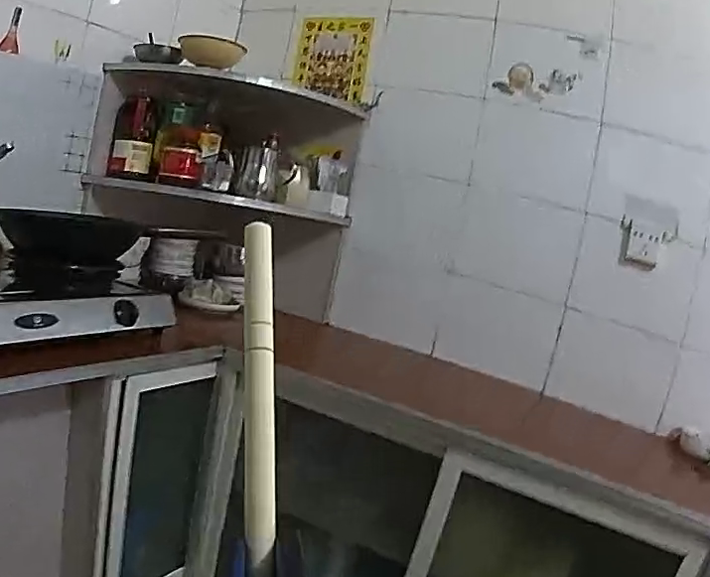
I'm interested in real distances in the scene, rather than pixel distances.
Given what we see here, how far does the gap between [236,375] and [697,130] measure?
1.31m

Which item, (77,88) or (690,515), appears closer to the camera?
(690,515)

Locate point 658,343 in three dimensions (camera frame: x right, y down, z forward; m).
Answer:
(0.787, 0.107, 1.444)

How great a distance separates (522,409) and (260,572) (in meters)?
1.30

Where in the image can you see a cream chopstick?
(259, 382)

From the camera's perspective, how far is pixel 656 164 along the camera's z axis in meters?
1.45

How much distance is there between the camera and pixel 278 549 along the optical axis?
103 millimetres

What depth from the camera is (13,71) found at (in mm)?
1248

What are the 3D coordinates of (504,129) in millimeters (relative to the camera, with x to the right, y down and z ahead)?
(415, -441, 1615)

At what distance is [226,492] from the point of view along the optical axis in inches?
51.45

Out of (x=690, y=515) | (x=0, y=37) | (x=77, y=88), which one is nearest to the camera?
(x=690, y=515)

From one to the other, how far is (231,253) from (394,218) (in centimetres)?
48.1

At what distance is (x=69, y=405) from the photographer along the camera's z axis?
993 mm

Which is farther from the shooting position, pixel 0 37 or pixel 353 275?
pixel 353 275

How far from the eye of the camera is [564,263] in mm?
1553

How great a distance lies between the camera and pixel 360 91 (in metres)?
1.78

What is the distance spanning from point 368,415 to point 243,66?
4.383ft

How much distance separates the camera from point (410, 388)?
1.28 metres
